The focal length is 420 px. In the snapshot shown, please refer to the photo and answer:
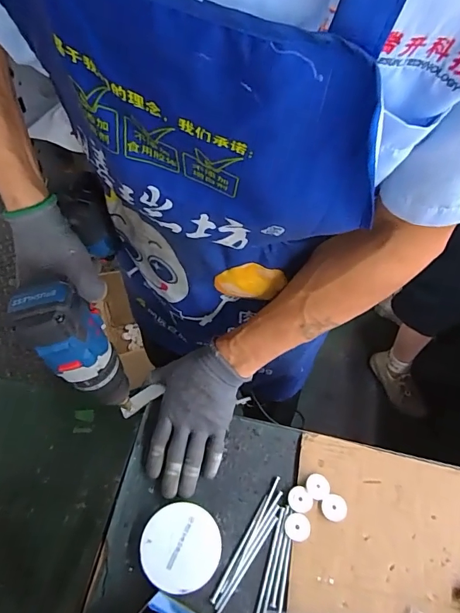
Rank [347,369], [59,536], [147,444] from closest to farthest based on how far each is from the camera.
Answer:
[147,444]
[59,536]
[347,369]

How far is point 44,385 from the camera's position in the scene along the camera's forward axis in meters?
1.31

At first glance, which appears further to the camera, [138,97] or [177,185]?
[177,185]

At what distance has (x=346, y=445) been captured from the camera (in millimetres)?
516

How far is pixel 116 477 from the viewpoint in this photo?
1173mm

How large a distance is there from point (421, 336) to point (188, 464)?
0.94m

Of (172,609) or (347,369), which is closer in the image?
(172,609)

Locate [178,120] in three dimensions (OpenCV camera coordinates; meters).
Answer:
(-0.029, -0.103, 0.235)

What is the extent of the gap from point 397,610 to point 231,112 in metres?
0.50

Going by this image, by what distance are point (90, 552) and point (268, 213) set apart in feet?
3.71

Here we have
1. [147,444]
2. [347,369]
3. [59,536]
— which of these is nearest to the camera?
[147,444]

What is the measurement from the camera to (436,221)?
1.044ft

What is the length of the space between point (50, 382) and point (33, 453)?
21.8cm

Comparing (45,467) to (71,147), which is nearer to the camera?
(71,147)

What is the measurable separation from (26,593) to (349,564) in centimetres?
91.0

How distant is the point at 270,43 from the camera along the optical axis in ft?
0.58

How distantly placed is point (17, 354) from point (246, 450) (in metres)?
1.10

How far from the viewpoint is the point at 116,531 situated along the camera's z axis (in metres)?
0.46

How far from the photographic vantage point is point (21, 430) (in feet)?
4.05

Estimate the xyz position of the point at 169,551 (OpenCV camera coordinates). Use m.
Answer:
(-0.064, 0.260, 0.437)

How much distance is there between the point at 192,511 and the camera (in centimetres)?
45.8

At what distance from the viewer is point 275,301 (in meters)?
0.46

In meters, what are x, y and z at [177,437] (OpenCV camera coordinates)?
(-0.063, 0.156, 0.494)
